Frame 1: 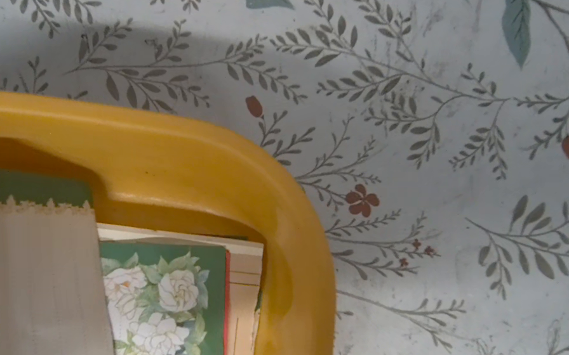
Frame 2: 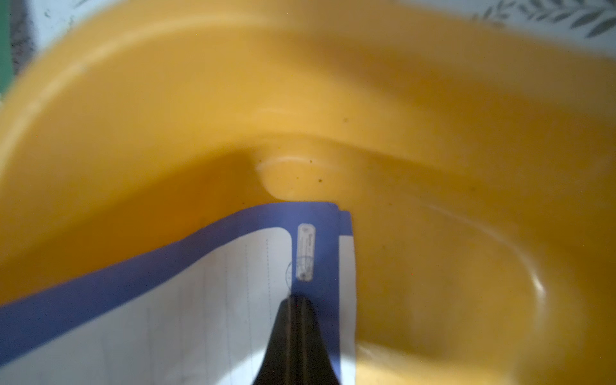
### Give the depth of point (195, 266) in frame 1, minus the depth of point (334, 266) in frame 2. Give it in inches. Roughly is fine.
3 inches.

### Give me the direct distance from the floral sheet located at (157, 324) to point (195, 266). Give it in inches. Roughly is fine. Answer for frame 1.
Roughly 1 inch.

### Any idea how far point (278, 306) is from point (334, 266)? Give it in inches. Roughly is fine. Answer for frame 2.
Roughly 1 inch.

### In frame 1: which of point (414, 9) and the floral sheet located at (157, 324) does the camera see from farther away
Point (414, 9).

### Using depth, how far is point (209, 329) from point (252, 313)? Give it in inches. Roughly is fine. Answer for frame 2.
Roughly 1 inch.

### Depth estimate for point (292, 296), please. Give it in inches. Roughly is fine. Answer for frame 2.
Roughly 4 inches.

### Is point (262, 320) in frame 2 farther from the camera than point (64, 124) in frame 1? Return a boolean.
False

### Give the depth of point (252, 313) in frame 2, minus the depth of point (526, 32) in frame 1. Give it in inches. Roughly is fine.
-5 inches.

